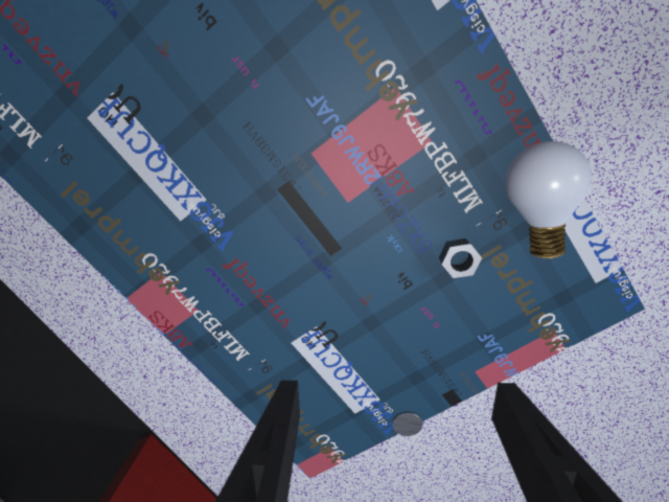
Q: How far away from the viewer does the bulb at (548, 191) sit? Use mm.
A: 173 mm
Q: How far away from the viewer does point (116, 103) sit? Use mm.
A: 203 mm
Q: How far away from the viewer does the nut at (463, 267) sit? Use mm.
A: 220 mm
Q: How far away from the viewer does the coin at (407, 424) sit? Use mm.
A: 268 mm
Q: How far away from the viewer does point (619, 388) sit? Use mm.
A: 251 mm
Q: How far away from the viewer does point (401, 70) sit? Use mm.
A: 190 mm
